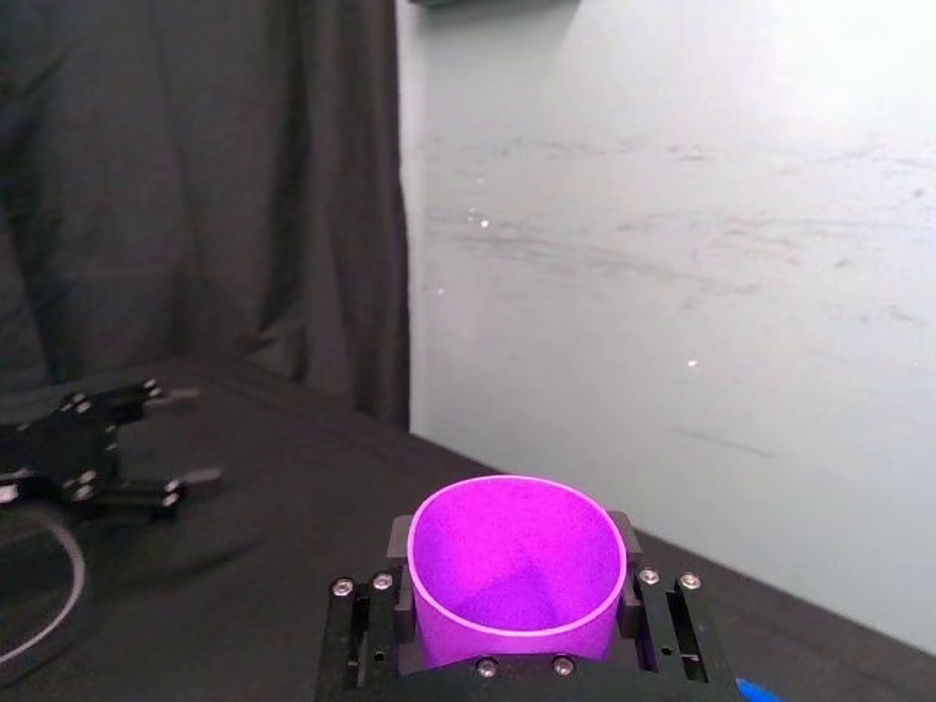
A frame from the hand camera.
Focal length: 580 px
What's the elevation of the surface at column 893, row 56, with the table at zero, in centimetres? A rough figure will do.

Its height is 36cm.

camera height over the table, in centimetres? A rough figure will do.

It's 27cm up.

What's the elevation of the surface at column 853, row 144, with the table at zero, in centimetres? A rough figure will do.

It's 29cm up.

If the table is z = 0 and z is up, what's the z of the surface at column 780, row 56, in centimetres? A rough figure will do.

It's 37cm up.

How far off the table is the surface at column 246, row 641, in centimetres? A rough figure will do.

Its height is 0cm.

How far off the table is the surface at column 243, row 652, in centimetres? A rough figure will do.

It's 0cm up.

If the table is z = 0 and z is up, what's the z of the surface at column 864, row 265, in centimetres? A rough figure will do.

It's 18cm up.

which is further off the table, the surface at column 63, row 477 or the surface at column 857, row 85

It's the surface at column 857, row 85.

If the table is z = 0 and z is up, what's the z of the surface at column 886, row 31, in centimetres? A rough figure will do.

Its height is 38cm.

